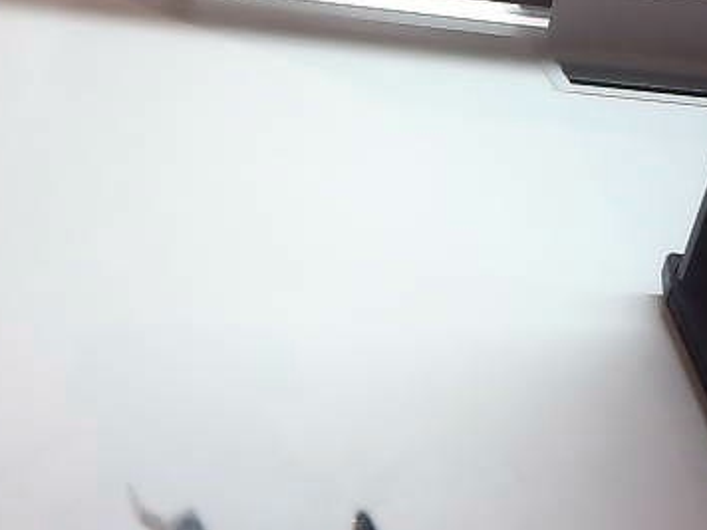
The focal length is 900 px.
Between the point at [203, 493] and the point at [572, 118], the one that lies farther from the camera is the point at [572, 118].
The 3D distance between the point at [684, 397] and the point at [203, 493] comes to 20.0cm.
The distance from the point at [704, 320] to the point at [66, 388] is 26.3cm.
